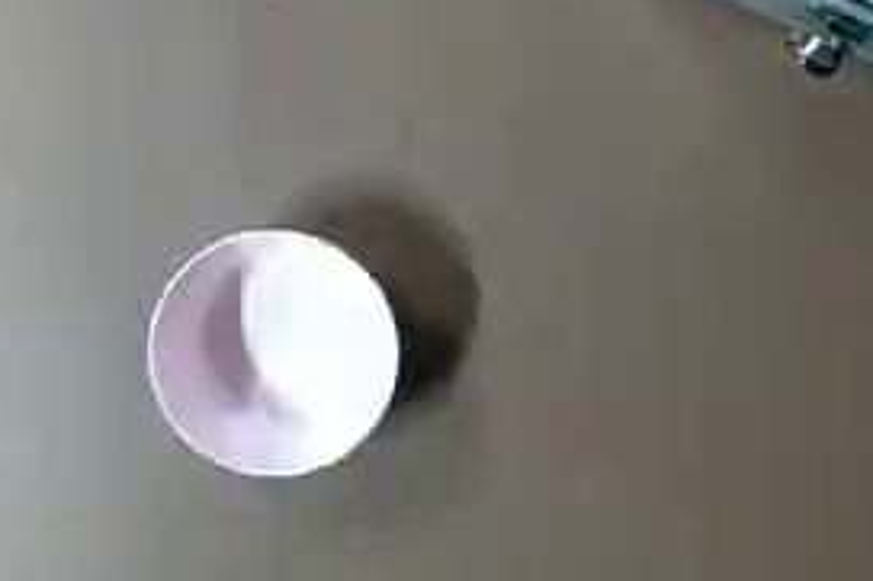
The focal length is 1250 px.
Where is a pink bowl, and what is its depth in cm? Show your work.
Position in the image: (274, 338)
Endpoints: (149, 354), (399, 354)
Span in the image = 399 - 149 = 250 px
True span ≈ 12.2 cm
Depth = focal length * true span / span in the image = 1250 * 12.2 / 250 = 61.0 cm
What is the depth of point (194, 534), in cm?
64.2
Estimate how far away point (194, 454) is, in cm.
63.9
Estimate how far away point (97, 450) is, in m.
0.637
